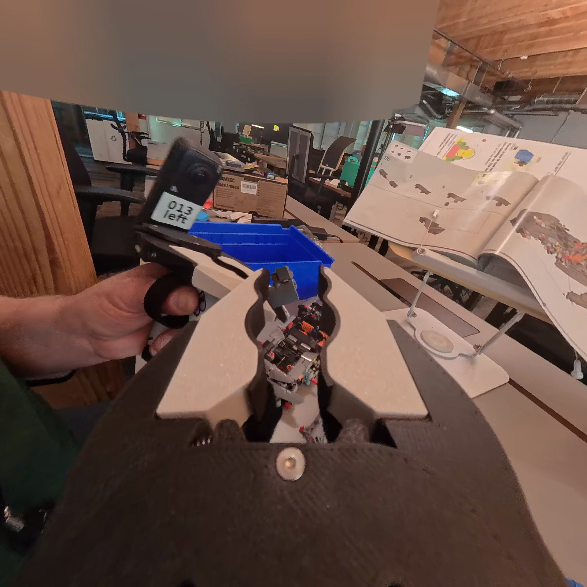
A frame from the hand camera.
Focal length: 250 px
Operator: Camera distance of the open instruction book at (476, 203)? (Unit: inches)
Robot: 16.6 in
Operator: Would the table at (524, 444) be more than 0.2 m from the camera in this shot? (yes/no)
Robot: yes
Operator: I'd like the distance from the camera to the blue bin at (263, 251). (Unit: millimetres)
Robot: 656 mm
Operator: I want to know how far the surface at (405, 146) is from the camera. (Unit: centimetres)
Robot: 49.0 cm
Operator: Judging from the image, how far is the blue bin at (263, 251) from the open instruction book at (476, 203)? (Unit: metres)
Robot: 0.459 m
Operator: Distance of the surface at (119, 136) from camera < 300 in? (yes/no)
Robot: yes
